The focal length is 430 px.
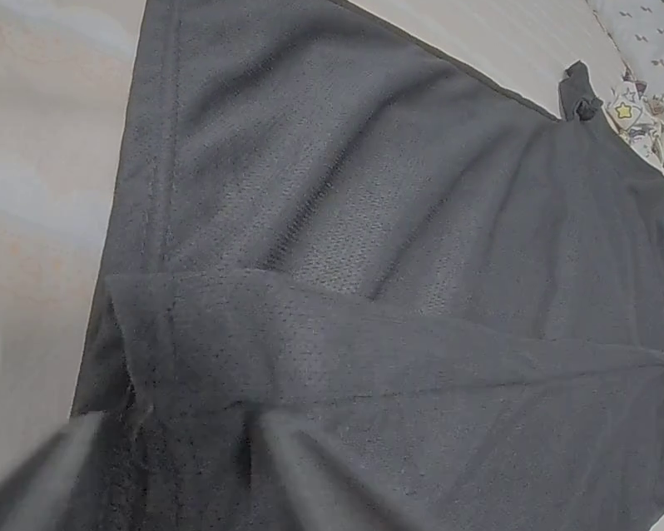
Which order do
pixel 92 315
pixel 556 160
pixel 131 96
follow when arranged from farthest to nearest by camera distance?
1. pixel 556 160
2. pixel 131 96
3. pixel 92 315

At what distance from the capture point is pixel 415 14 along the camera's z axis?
0.28 meters

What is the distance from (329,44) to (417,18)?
0.14 meters

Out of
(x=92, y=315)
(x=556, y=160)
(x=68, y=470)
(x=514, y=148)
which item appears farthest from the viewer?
(x=556, y=160)

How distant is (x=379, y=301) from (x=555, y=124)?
29.2cm

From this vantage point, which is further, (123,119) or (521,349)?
(521,349)

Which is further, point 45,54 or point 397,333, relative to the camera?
point 397,333

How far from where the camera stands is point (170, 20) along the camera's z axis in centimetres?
13.7

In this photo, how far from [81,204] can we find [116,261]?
0.066 feet

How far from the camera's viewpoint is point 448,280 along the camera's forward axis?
177 millimetres

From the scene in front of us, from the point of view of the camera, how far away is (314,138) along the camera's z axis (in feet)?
0.50

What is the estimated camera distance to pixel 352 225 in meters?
0.15

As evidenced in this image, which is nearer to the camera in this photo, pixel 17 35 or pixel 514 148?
pixel 17 35

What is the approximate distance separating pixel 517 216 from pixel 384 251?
0.375 ft

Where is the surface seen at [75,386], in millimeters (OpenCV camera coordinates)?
(-59, 31, 89)

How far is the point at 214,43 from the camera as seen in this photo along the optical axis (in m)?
0.14

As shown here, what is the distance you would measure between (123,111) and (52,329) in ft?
0.24

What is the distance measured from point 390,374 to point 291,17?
14.9 centimetres

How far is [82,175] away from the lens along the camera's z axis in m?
0.10

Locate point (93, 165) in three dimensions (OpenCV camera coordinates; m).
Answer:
(-0.067, -0.028, 0.107)

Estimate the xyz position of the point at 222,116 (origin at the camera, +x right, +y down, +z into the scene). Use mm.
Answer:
(-34, -49, 132)

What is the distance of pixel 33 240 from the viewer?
0.09m

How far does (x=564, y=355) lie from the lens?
0.797 feet
